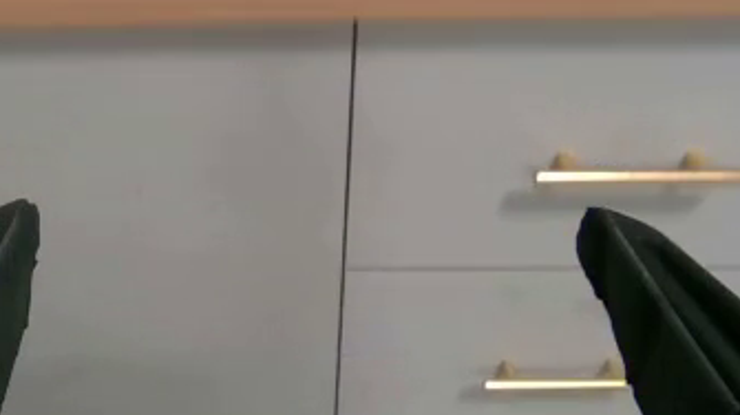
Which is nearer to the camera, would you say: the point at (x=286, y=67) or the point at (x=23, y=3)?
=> The point at (x=23, y=3)
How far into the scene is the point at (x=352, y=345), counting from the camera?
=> About 23.8 inches
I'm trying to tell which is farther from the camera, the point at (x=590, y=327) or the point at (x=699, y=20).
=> The point at (x=590, y=327)
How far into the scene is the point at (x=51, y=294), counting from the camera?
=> About 21.2 inches
